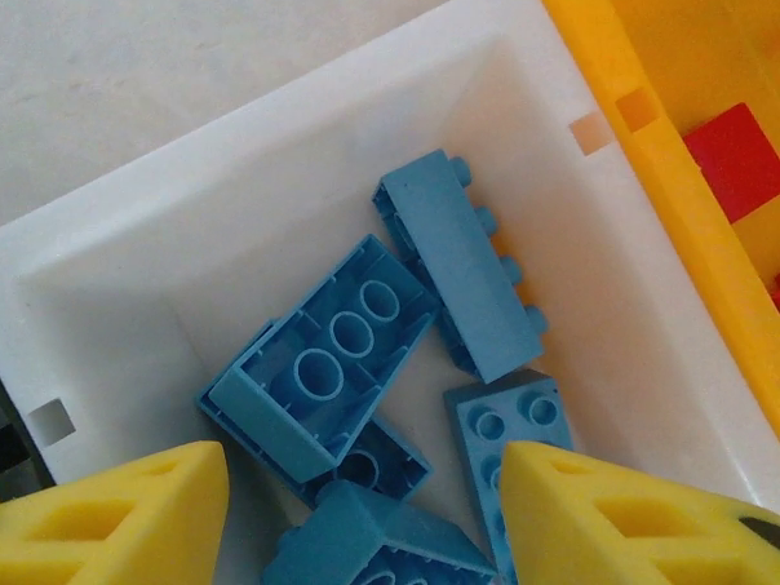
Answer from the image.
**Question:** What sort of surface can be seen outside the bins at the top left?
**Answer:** It is a pale, light grey surface with faint mottling.

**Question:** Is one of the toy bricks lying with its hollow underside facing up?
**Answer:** Yes, one is.

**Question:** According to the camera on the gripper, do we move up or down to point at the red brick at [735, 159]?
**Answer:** up

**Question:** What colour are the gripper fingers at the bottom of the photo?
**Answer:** The gripper fingers are yellow.

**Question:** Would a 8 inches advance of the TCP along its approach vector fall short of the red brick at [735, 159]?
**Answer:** No

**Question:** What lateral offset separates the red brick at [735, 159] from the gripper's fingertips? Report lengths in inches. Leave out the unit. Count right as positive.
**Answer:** 4.6

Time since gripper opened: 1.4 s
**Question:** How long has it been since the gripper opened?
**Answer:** It has been 1.4 seconds since the gripper opened.

